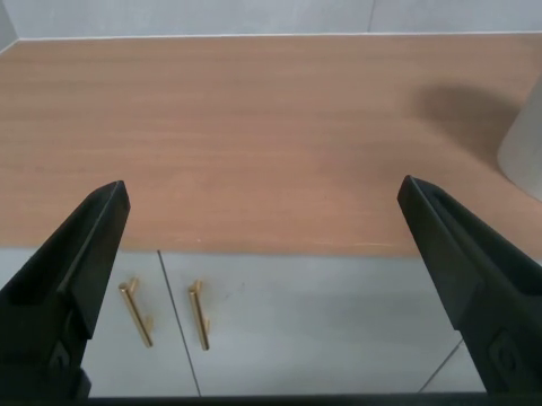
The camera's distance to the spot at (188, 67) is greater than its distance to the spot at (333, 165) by 22.3 centimeters.
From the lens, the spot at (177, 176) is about 44.4 centimeters away.
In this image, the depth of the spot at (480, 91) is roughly 65.2 centimeters.
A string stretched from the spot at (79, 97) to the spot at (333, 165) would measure 43.6 centimeters.
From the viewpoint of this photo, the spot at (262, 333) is 54.4 centimeters away.
